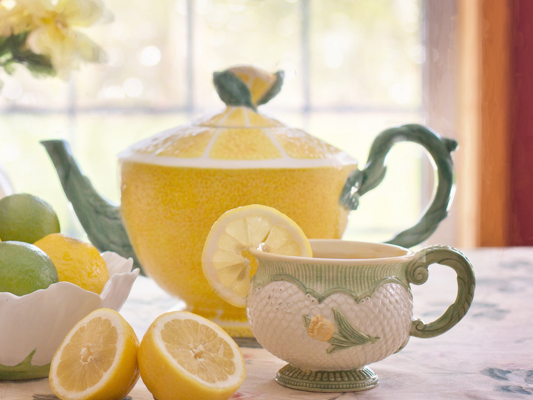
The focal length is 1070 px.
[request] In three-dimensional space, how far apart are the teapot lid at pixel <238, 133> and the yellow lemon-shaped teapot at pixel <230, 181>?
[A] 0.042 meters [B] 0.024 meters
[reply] [A] 0.042 meters
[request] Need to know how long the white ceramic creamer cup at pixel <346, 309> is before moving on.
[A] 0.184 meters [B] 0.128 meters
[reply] [B] 0.128 meters
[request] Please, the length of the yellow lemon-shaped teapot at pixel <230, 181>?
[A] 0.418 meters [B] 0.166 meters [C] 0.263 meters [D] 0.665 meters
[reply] [C] 0.263 meters
